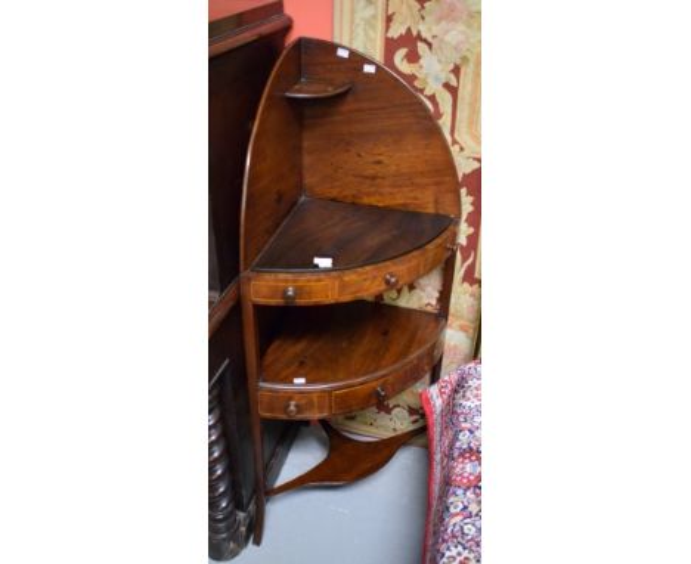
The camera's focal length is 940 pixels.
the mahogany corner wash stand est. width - 0.5 m
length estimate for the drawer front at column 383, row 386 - 0.3 m
